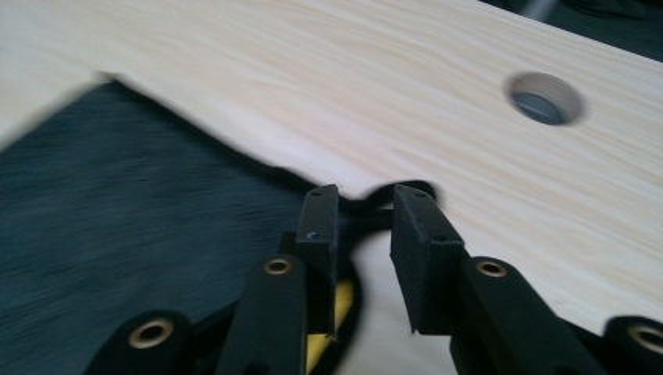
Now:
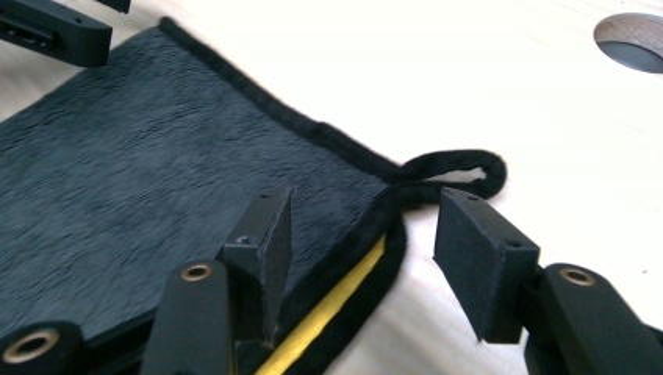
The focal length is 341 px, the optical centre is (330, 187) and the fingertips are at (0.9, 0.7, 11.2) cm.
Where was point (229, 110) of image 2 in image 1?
[188, 160]
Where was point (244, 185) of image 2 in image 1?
[214, 232]
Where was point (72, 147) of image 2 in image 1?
[21, 210]
